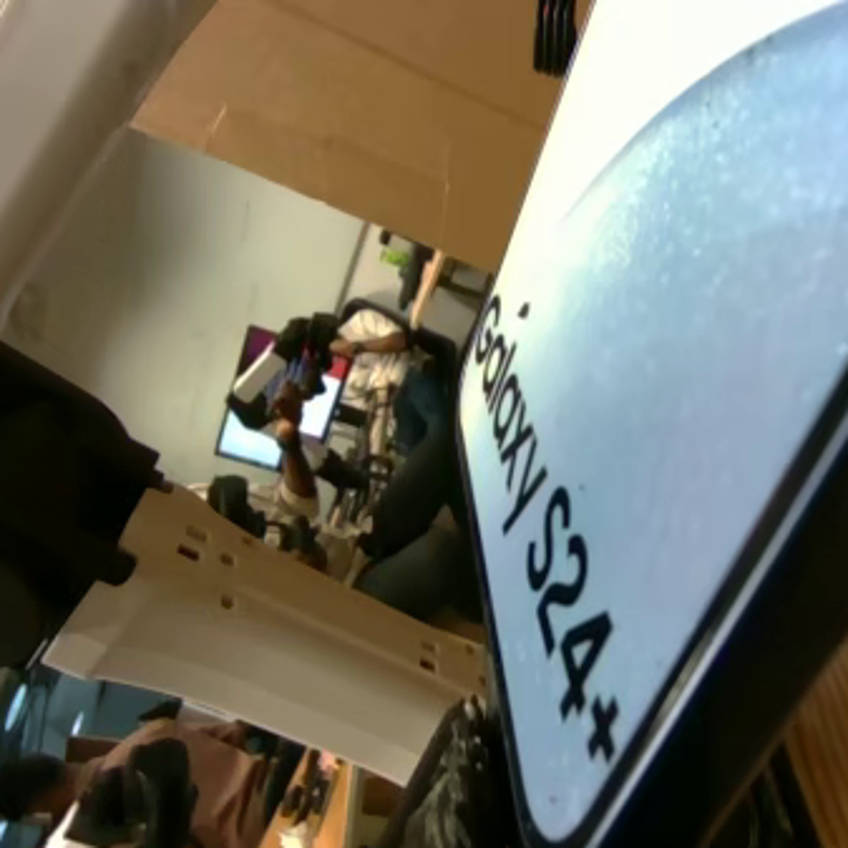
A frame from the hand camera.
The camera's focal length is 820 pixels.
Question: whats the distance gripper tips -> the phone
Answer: 0.074 m away.

